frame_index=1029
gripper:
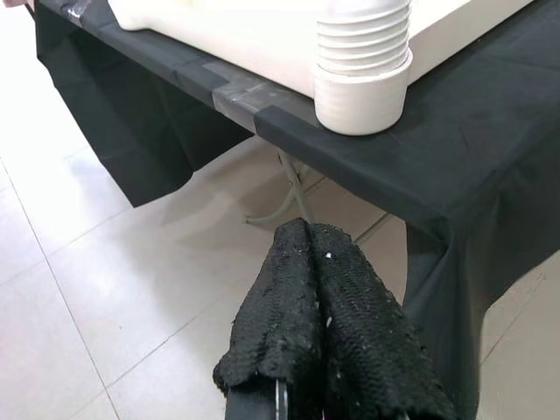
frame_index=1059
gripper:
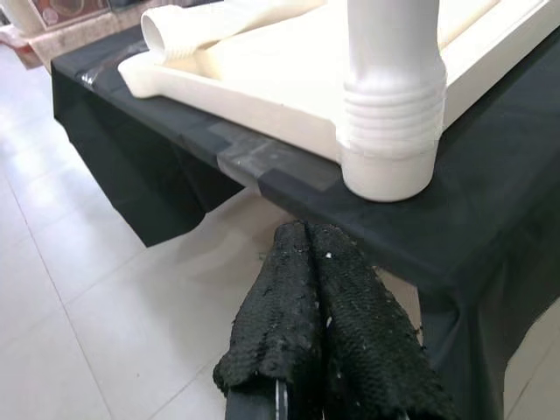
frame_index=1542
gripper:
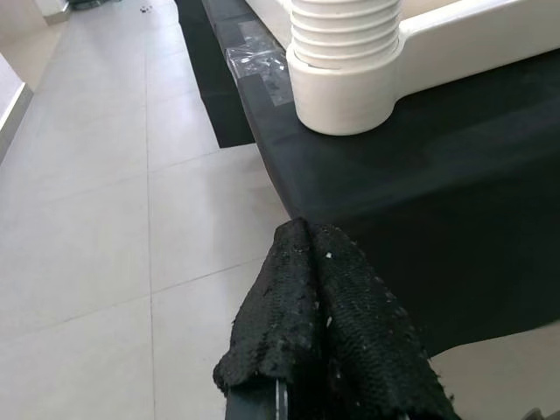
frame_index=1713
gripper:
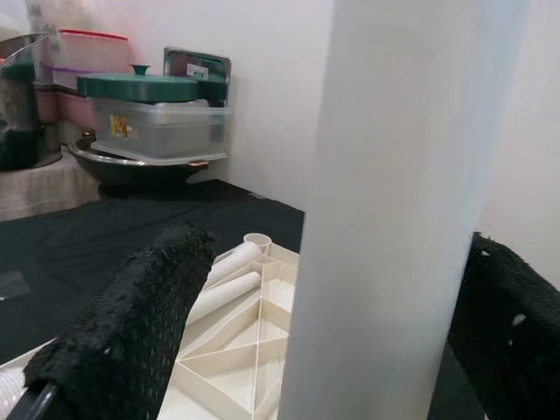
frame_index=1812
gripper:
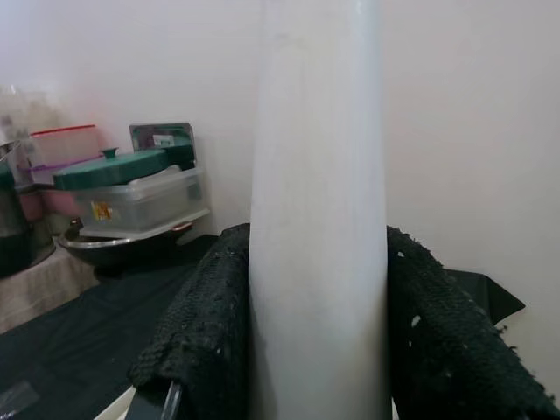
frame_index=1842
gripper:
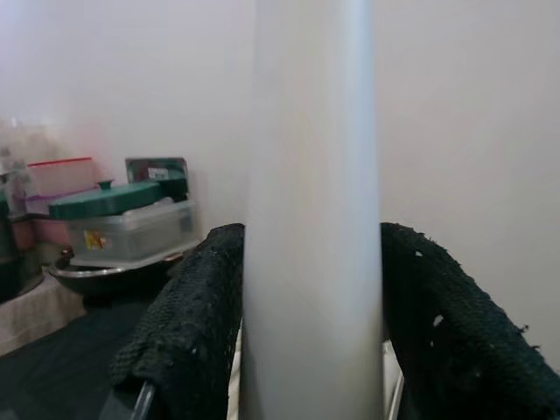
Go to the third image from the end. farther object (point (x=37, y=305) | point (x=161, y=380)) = Point (x=37, y=305).
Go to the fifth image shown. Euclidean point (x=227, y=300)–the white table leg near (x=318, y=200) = 25 mm.
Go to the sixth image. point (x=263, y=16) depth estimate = 84 mm.
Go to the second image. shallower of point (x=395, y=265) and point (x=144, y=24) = Point (x=395, y=265).
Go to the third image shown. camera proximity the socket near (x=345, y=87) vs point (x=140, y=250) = The socket near (x=345, y=87).
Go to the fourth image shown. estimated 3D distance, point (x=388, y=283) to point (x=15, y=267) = 619 mm.
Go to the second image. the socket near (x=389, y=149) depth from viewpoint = 201 mm.
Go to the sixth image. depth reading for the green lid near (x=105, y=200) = 818 mm.
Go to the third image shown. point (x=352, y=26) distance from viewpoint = 171 mm.
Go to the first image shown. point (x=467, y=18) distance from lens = 263 mm.
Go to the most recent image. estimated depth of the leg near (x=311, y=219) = 74 mm.
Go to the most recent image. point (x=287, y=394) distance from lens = 71 mm.
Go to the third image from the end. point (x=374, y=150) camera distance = 64 mm.
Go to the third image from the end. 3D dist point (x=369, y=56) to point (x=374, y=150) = 16 mm.
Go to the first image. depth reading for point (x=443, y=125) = 238 mm.
